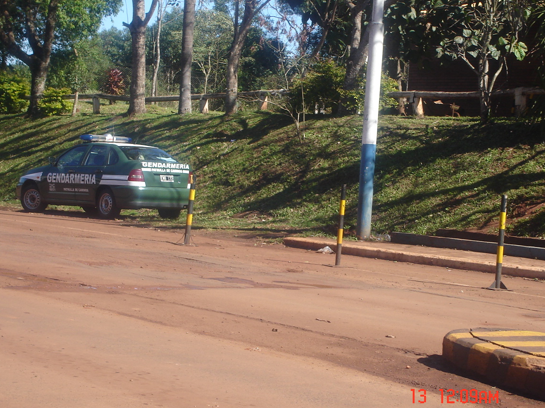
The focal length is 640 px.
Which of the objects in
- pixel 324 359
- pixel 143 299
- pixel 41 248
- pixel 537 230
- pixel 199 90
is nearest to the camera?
pixel 324 359

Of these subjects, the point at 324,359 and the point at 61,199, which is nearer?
the point at 324,359

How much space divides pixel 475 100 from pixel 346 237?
43.5 ft

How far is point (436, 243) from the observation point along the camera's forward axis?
12.6 m

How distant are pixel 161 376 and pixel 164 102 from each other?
136 ft

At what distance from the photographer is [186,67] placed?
80.6 feet

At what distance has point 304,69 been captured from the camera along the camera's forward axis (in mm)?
27554

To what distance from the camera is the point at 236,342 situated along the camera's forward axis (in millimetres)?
5159

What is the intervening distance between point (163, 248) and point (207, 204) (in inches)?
276

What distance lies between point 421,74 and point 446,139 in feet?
32.6

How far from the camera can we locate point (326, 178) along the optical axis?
16956 millimetres

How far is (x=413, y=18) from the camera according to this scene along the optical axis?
21331 mm

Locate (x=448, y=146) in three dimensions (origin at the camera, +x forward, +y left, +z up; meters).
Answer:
(16.60, -4.54, 1.50)

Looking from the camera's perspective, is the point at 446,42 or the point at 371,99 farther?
the point at 446,42

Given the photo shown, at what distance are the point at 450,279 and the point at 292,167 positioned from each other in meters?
9.14

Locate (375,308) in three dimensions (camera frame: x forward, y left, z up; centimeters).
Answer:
(685, -110, -112)

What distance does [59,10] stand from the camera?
45.8 metres

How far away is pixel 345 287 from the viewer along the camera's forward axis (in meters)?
8.14

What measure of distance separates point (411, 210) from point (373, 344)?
930 centimetres

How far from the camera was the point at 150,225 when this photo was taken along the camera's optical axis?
14.6m

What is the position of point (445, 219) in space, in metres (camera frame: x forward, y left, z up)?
(13.63, -3.67, -0.32)

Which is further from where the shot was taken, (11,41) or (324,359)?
(11,41)

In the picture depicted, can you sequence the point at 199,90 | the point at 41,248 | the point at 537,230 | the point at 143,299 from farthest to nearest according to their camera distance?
the point at 199,90 > the point at 537,230 > the point at 41,248 > the point at 143,299
